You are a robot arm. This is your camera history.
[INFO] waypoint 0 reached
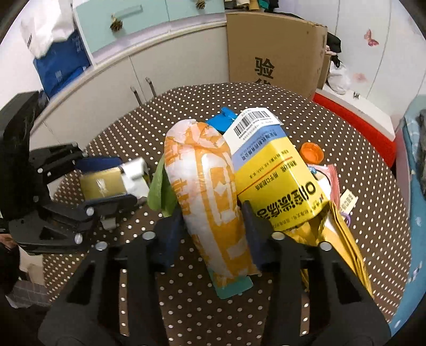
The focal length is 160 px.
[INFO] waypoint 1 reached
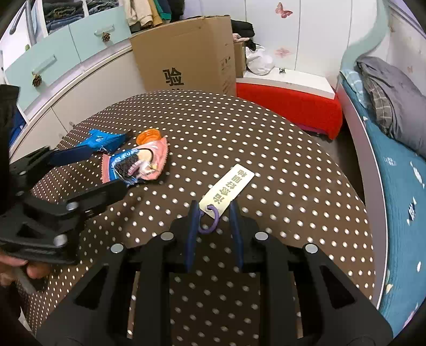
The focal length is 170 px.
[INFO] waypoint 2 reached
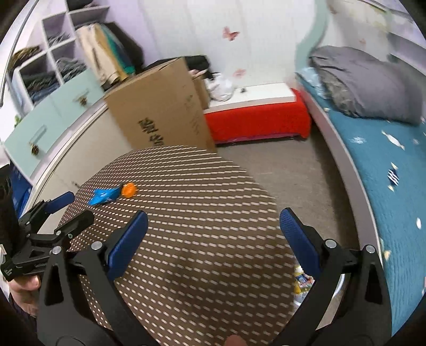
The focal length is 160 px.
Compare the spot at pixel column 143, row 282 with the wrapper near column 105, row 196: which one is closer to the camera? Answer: The spot at pixel column 143, row 282.
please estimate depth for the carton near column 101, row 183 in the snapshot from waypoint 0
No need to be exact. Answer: 13 centimeters.
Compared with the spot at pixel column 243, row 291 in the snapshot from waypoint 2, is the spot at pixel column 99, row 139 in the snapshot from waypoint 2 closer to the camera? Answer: No.
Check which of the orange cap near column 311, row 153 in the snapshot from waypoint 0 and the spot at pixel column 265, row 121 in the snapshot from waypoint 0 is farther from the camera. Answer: The orange cap near column 311, row 153 in the snapshot from waypoint 0.
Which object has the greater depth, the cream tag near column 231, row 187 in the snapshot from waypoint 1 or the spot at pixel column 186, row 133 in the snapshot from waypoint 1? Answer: The spot at pixel column 186, row 133 in the snapshot from waypoint 1.
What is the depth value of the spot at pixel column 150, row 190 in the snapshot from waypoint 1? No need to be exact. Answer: 15 centimeters.
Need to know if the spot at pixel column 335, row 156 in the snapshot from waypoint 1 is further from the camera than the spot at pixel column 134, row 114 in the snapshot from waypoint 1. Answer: Yes.
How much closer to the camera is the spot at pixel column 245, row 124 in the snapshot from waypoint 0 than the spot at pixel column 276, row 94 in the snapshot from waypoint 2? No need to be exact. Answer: 95 centimeters.
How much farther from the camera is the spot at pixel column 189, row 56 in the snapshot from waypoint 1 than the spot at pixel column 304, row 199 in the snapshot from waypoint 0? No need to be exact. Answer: 49 centimeters.
